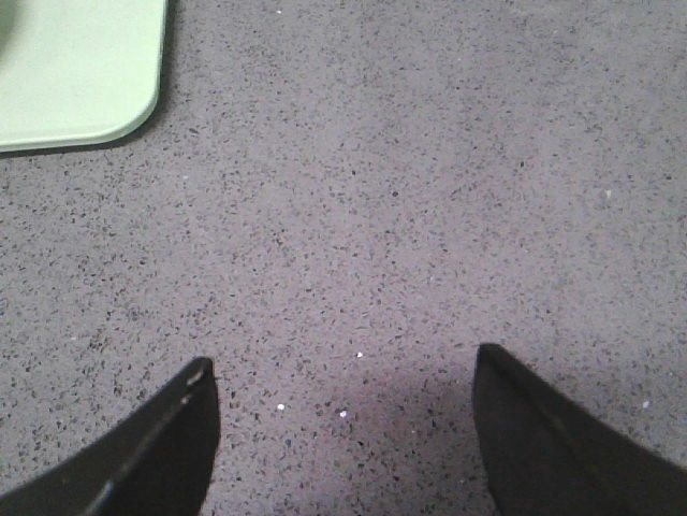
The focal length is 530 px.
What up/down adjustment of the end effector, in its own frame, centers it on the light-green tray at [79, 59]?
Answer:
For the arm to point straight at the light-green tray at [79, 59], its up/down shift in gripper coordinates is 62mm up.
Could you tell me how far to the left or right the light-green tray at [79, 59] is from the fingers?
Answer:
For the light-green tray at [79, 59]: 172mm to the left.
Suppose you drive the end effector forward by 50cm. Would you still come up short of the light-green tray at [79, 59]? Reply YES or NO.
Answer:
NO
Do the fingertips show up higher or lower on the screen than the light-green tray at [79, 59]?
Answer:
The fingertips are lower in the photo.
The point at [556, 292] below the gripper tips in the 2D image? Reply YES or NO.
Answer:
NO.
